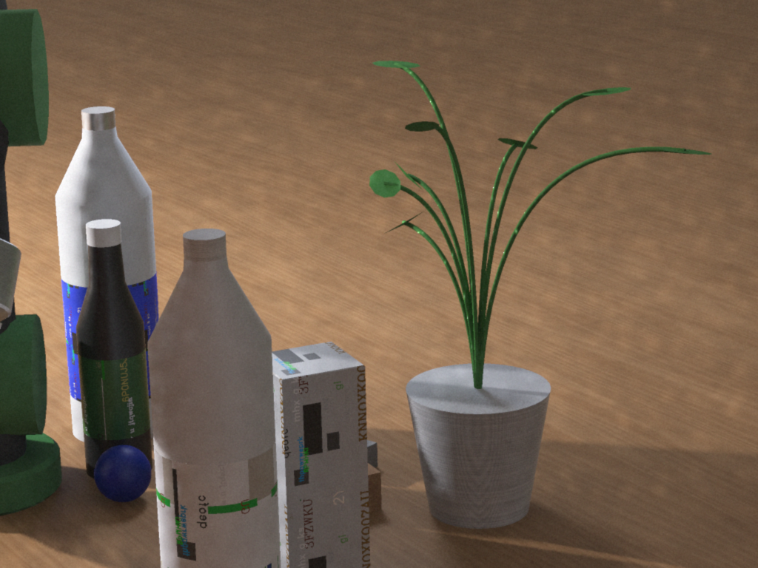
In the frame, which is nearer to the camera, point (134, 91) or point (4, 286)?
point (4, 286)

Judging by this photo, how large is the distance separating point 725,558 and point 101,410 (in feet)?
1.83

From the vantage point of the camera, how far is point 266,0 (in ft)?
14.23

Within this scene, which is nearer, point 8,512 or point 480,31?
point 8,512

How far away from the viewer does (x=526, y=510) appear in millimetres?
1635

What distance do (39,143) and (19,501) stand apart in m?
0.34

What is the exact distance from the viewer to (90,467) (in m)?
1.73

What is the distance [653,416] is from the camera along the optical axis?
1.85 meters

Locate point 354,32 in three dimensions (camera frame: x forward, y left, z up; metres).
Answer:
(3.918, 0.050, 0.511)

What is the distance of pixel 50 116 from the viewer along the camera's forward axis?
3209 millimetres

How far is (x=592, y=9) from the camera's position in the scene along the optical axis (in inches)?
161.94

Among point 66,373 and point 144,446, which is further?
point 66,373

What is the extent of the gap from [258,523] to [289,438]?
8.2 centimetres

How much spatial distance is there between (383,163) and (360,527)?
140.3 cm

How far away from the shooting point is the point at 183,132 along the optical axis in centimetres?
307.5

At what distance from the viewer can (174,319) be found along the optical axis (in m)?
1.35

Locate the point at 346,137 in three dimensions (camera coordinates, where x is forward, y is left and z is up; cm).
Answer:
(301.4, 5.0, 22.9)
